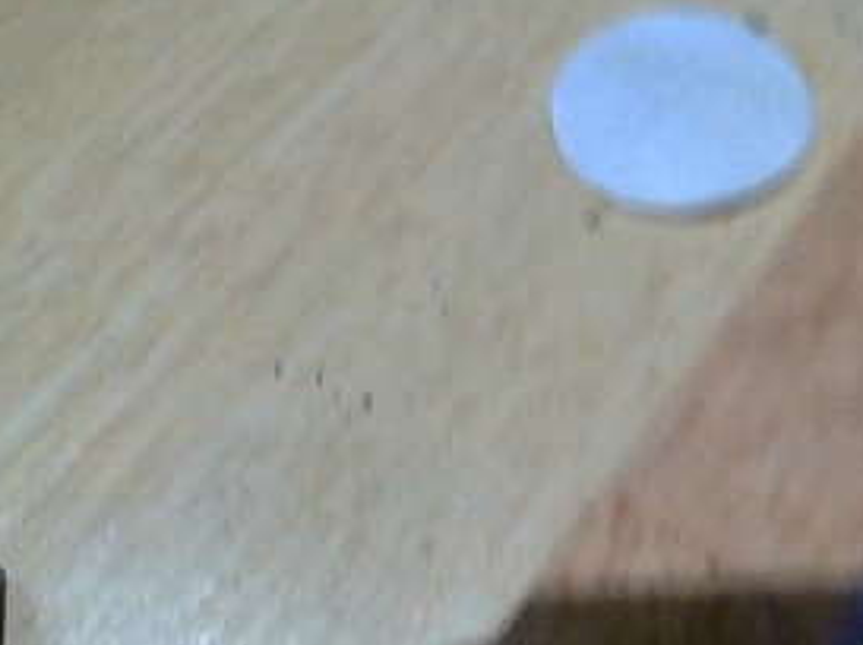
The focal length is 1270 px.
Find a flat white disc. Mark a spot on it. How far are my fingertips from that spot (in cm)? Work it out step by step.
Where the fingertips would meet: at (485, 600), depth ≈ 10.2 cm
Flat white disc: at (681, 112), depth ≈ 12.3 cm
Forward = object depth - fingertip depth = 12.3 - 10.2 = 2.1 cm
Right of the fingertips ≈ 2.1 cm
Down from the fingertips ≈ -4.3 cm
Straight-line distance = √(forward² + right² + down²) = √(2.1² + 2.1² + (-4.3)²) = 5.2 cm
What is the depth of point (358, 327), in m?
0.116
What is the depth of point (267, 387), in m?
0.115
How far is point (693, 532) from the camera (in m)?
0.103
